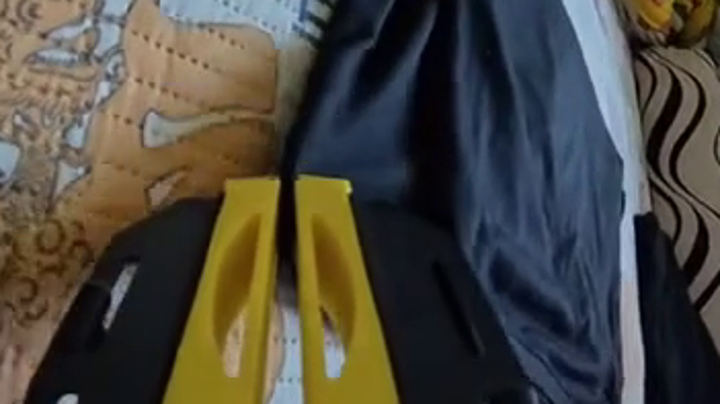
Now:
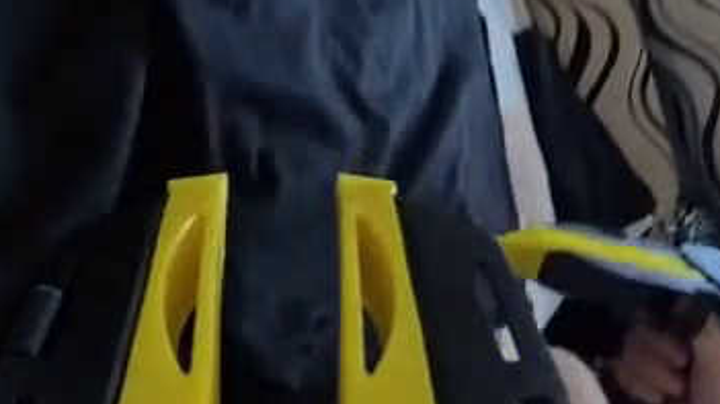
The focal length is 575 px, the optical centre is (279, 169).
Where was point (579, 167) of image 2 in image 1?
[677, 359]
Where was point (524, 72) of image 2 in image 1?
[638, 253]
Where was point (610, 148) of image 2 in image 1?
[710, 355]
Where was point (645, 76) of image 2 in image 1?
out of view
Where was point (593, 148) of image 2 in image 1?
[694, 349]
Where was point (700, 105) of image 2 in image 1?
out of view
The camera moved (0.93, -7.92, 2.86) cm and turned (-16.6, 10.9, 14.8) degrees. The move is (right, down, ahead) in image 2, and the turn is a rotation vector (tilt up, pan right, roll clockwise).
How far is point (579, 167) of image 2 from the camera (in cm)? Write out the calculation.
In image 1: (677, 359)
Lens distortion: too large to triangulate
Estimated depth ≈ 78.0 cm
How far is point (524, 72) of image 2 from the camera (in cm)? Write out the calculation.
In image 1: (638, 253)
Lens distortion: too large to triangulate
Estimated depth ≈ 73.9 cm
